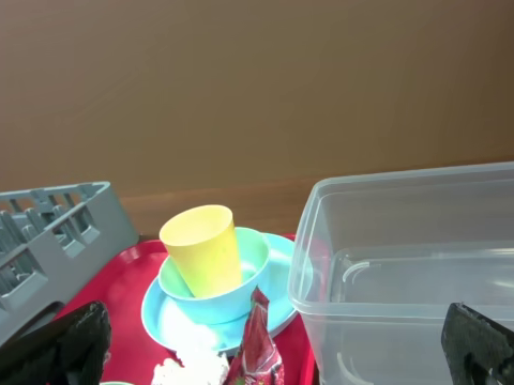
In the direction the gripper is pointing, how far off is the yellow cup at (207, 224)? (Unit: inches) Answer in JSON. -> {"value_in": 9.5}
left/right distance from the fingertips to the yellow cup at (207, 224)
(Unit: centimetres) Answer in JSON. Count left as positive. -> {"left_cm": 7.3}
